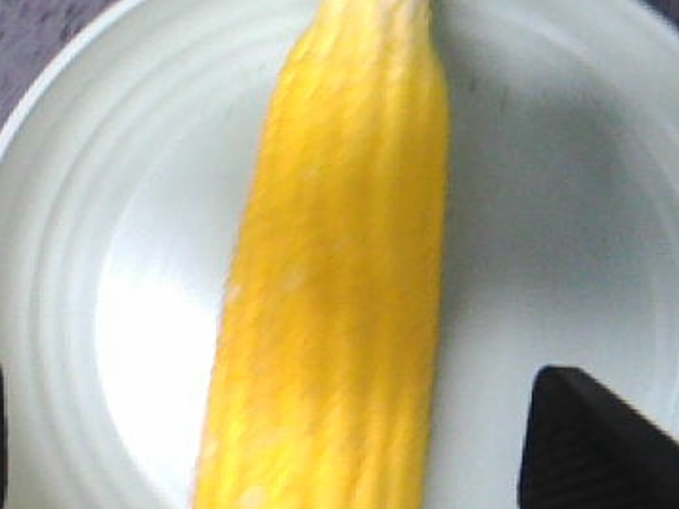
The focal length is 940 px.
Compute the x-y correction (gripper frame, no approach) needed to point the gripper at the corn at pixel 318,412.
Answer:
In gripper coordinates, pointing the fingers straight at the corn at pixel 318,412 calls for a shift of 0.008 meters to the right and 0.043 meters down.
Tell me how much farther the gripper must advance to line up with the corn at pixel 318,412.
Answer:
Measured along the approach axis, the fingertips are short of the corn at pixel 318,412 by 0.069 meters.
